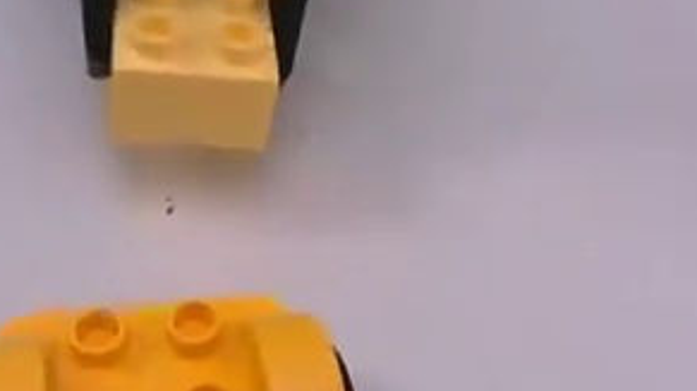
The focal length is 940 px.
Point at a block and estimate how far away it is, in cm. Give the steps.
Position in the image: (192, 65)
Opposite edges: (114, 55), (277, 61)
Size in pixels = √((277 − 114)² + (61 − 55)²) = 163 px
Real size ≈ 3.1 cm
Depth = focal length × real size / size in pixels = 940 × 3.1 / 163 = 17.9 cm
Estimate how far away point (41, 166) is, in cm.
20.8
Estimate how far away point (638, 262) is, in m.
0.196
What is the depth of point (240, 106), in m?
0.184
